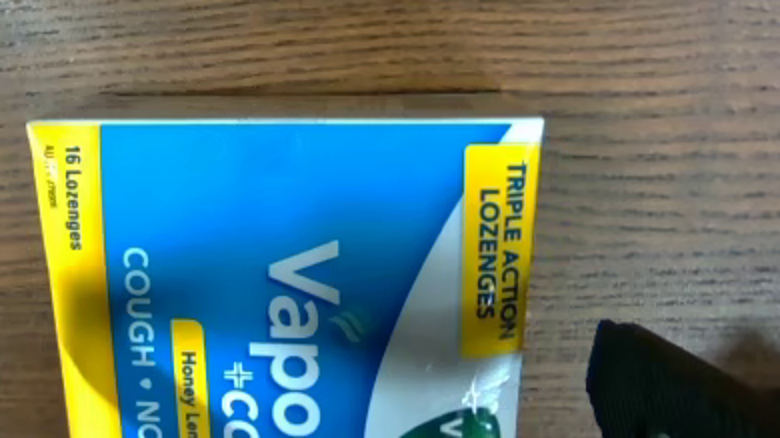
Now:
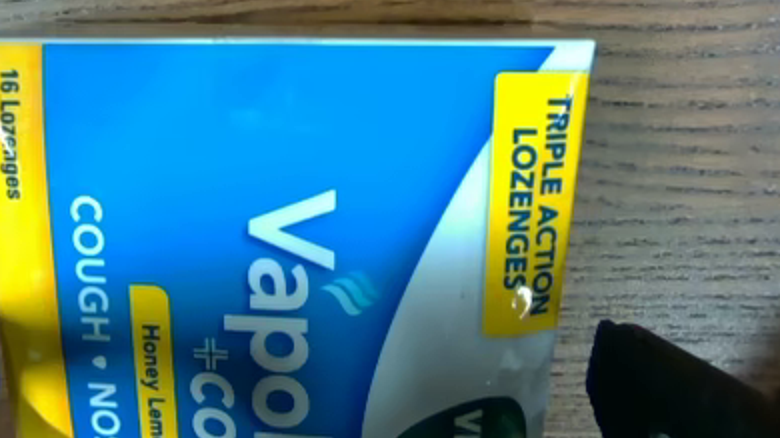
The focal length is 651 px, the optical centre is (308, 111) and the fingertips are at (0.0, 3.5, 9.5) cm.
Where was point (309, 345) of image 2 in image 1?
[319, 366]
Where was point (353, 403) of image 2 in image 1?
[356, 414]
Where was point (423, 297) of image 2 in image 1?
[411, 326]
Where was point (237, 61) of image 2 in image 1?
[257, 138]
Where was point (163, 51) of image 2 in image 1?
[198, 130]
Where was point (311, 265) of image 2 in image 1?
[320, 300]
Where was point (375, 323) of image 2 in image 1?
[372, 348]
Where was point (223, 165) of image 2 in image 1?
[246, 220]
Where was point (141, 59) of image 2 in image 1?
[180, 137]
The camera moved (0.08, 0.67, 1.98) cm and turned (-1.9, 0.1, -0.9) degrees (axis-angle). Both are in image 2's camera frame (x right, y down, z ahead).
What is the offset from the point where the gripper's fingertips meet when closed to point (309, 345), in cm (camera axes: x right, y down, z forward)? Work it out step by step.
Match in image 1: (319, 366)
Lens distortion: small
Without the rotation = (319, 366) rotated by (1.9, -0.1, 0.9) degrees = (314, 342)
Parallax in x = 314 - 309 = 5 px, too small to triangulate
Depth: about 8.5 cm
Right of the camera = (x - centre x) * depth / focal length = (309 - 308) * 8.5 / 651 = 0.0 cm
Down from the camera = (y - centre y) * depth / focal length = (345 - 111) * 8.5 / 651 = 3.1 cm
Offset = (right, down, depth) - fingertips = (0.0, 3.1, 8.5) - (0.0, 3.5, 9.5) = (0.0, -0.4, -1.0) cm
Between the fingers? yes
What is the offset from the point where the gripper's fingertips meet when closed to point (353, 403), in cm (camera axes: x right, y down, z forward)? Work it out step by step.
Match in image 1: (356, 414)
Lens distortion: small
Without the rotation = (356, 414) rotated by (1.9, -0.1, 0.9) degrees = (350, 389)
Parallax in y = 389 - 403 = -14 px
Pixels from centre = 389 - 111 = 278 px
Depth = (focal length * move down - pixels from centre * move ahead) / parallax = (651 * 0.67 - 278 * 1.98) / (-14) = (436.17 - 550.44) / (-14) = -114.27 / (-14) = 8.2 cm
Right of the camera = (x - centre x) * depth / focal length = (353 - 308) * 8.2 / 651 = 0.6 cm
Down from the camera = (y - centre y) * depth / focal length = (403 - 111) * 8.2 / 651 = 3.7 cm
Offset = (right, down, depth) - fingertips = (0.6, 3.7, 8.2) - (0.0, 3.5, 9.5) = (0.6, 0.2, -1.3) cm
Between the fingers? yes
